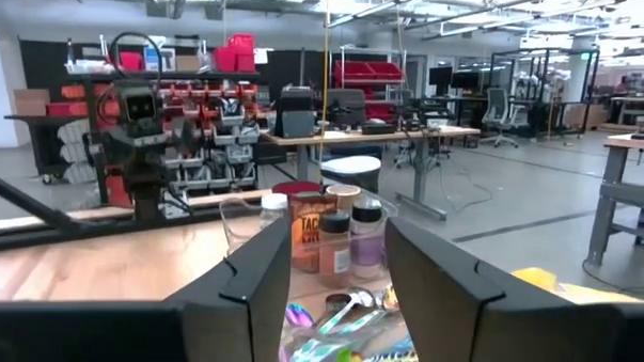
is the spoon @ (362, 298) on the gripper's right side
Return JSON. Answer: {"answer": true}
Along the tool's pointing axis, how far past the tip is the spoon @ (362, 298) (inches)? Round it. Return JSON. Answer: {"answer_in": 11}
